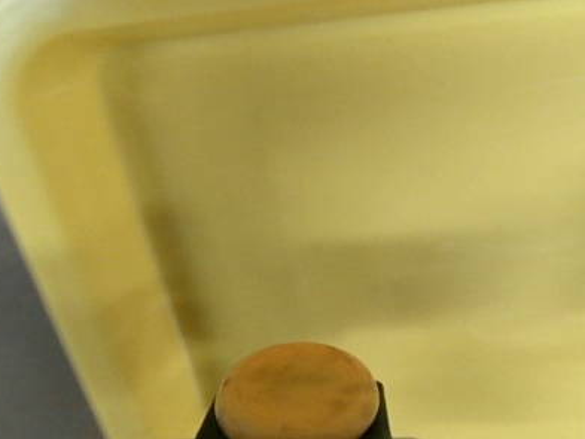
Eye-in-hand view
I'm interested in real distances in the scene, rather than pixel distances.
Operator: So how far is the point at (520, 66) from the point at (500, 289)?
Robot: Around 76 millimeters.
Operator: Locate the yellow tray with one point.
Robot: (305, 216)
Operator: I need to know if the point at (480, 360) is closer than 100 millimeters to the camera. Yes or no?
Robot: No.
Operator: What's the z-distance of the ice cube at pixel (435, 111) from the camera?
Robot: The camera can't see the ice cube from here.
